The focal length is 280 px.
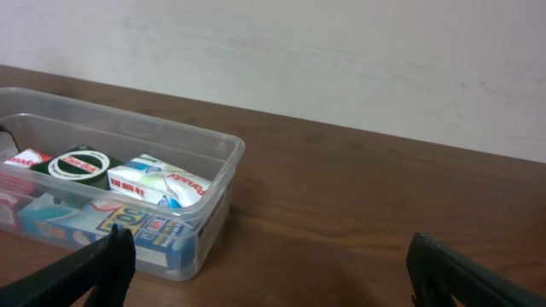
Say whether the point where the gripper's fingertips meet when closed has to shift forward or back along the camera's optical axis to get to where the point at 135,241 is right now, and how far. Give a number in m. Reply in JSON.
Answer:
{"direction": "forward", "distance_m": 0.140}

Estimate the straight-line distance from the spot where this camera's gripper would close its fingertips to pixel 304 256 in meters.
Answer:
0.221

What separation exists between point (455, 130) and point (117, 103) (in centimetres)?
71.1

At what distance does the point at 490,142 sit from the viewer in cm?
58.1

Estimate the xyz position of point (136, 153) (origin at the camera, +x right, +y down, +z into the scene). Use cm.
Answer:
(-17.0, 0.2, 35.0)

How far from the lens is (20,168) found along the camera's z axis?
0.735 ft

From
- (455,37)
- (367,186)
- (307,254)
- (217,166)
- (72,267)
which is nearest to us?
(72,267)

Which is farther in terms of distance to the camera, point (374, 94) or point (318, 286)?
point (374, 94)

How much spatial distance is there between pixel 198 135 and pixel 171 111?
0.294 m

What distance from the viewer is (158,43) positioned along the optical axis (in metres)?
0.595

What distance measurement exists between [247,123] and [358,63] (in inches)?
9.90

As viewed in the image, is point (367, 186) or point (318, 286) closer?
point (318, 286)

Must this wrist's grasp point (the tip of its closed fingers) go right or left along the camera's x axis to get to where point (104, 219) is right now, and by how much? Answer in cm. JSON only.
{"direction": "left", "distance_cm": 13.9}

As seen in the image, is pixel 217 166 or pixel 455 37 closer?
pixel 217 166

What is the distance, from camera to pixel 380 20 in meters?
0.507

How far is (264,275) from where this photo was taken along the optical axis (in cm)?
27.4

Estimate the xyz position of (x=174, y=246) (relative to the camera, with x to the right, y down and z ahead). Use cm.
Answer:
(-7.9, 7.7, 22.6)

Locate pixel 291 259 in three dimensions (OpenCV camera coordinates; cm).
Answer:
(2.2, 11.4, 29.4)

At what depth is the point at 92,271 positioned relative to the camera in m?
0.073

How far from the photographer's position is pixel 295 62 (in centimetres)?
56.8

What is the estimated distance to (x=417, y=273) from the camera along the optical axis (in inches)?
3.53

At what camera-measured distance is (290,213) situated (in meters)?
0.355

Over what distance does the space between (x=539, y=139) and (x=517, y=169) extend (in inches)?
3.57

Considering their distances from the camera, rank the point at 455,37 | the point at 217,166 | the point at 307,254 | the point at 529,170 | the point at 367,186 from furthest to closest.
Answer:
the point at 529,170 > the point at 455,37 > the point at 367,186 > the point at 217,166 > the point at 307,254

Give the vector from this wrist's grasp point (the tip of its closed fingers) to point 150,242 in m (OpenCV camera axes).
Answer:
(-0.100, 0.040, 0.135)
